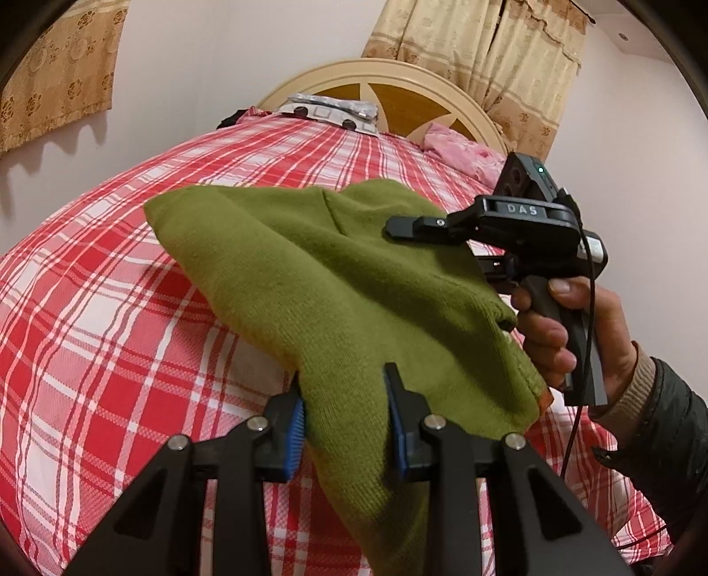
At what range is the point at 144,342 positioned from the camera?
0.556 feet

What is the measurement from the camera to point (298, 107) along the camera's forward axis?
3.773ft

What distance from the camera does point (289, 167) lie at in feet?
1.691

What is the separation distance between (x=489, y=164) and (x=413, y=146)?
44.7 cm

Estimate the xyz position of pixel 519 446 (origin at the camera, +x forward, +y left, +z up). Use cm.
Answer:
(6.0, -5.2, -4.3)

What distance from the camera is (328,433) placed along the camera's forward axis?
8.9cm

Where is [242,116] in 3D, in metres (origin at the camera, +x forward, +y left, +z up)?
(1.298, 0.644, 1.143)

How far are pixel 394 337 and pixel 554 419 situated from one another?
9.35 inches

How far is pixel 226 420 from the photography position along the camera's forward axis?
151 millimetres

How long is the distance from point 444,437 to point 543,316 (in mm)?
107

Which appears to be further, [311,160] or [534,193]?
[311,160]

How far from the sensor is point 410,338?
0.440ft

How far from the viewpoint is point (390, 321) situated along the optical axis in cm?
13.5

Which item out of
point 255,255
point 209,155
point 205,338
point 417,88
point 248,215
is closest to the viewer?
point 255,255

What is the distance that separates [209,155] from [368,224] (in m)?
0.528

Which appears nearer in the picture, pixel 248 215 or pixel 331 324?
pixel 331 324

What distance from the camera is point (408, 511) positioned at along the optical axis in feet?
0.250
